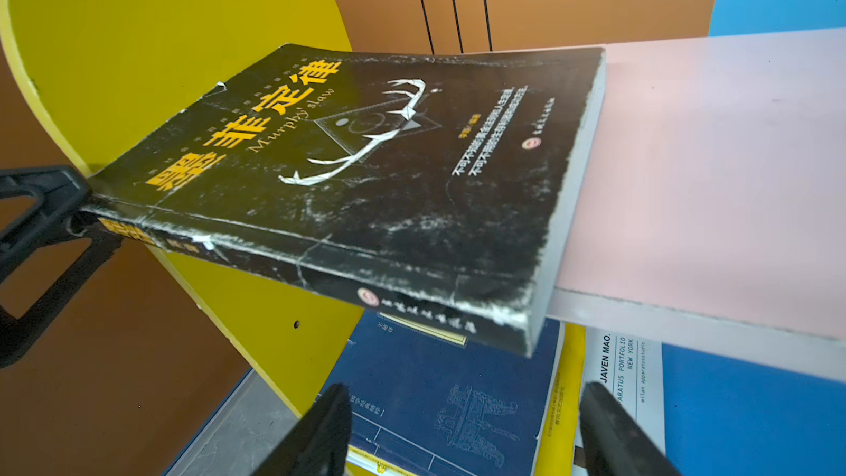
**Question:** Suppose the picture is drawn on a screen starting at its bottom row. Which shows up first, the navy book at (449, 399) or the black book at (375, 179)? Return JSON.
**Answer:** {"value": "the navy book"}

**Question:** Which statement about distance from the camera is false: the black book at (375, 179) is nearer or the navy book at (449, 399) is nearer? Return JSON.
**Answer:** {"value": "the navy book is nearer"}

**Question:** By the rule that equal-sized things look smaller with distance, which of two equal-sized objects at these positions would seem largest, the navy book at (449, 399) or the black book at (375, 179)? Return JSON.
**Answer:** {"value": "the black book"}

